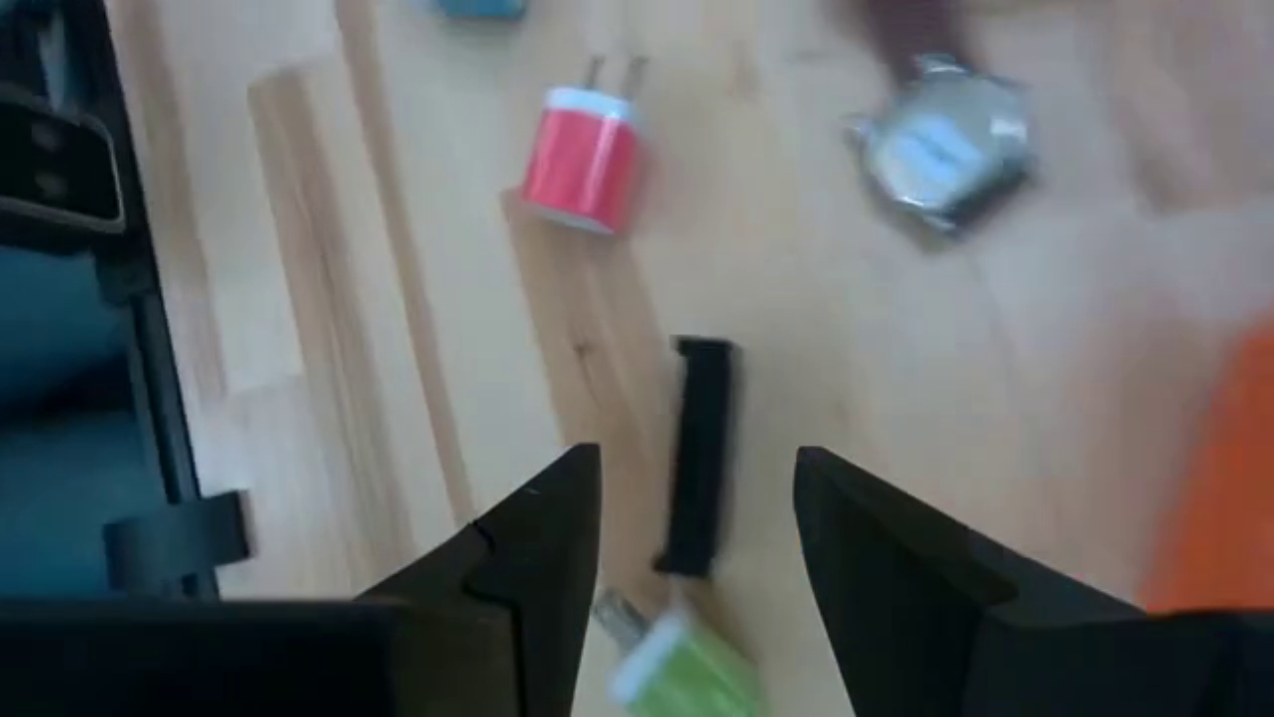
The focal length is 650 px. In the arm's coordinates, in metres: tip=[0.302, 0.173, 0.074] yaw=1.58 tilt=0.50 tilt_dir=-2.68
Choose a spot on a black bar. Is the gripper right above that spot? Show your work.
Black bar: pixel (697, 449)
Going straight down, the gripper lands at: (738, 445)
Offset right in the picture ≈ -0.012 m
Offset up in the picture ≈ -0.001 m
Picture right, in the arm's axes = (cos(yaw), sin(yaw)) = (cos(1.58), sin(1.58)) = (-0.009, 1.000)
Picture up, in the arm's axes = (-sin(yaw), cos(yaw)) = (-1.000, -0.009)
Move = offset right × picture right + offset up × picture up = -0.012 × (-0.009, 1.000) + (-0.001) × (-1.000, -0.009) = (0.001, -0.012) m
New position = tip + move = (0.302, 0.173) + (0.001, -0.012) = (0.303, 0.161) m
Length of the move = √(0.001² + (-0.012)²) = 0.012 m
Lined up (within 0.02 m)? 0.012 < 0.02, so yes
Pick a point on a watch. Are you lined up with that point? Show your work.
Watch: pixel (936, 144)
Going straight down, the gripper lands at: (738, 445)
Offset right in the picture ≈ 0.056 m
Offset up in the picture ≈ 0.081 m
Picture right, in the arm's axes = (cos(yaw), sin(yaw)) = (cos(1.58), sin(1.58)) = (-0.009, 1.000)
Picture up, in the arm's axes = (-sin(yaw), cos(yaw)) = (-1.000, -0.009)
Move = offset right × picture right + offset up × picture up = 0.056 × (-0.009, 1.000) + 0.081 × (-1.000, -0.009) = (-0.082, 0.055) m
New position = tip + move = (0.302, 0.173) + (-0.082, 0.055) = (0.220, 0.228) m
Length of the move = √((-0.082)² + 0.055²) = 0.099 m
Lined up (within 0.02 m)? 0.099 ≥ 0.02, so no
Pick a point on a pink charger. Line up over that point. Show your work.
Pink charger: pixel (582, 160)
Going straight down, the gripper lands at: (738, 445)
Offset right in the picture ≈ -0.039 m
Offset up in the picture ≈ 0.079 m
Picture right, in the arm's axes = (cos(yaw), sin(yaw)) = (cos(1.58), sin(1.58)) = (-0.009, 1.000)
Picture up, in the arm's axes = (-sin(yaw), cos(yaw)) = (-1.000, -0.009)
Move = offset right × picture right + offset up × picture up = -0.039 × (-0.009, 1.000) + 0.079 × (-1.000, -0.009) = (-0.079, -0.040) m
New position = tip + move = (0.302, 0.173) + (-0.079, -0.040) = (0.223, 0.133) m
Length of the move = √((-0.079)² + (-0.040)²) = 0.089 m
Lined up already (within 0.02 m)? 0.089 ≥ 0.02, so no
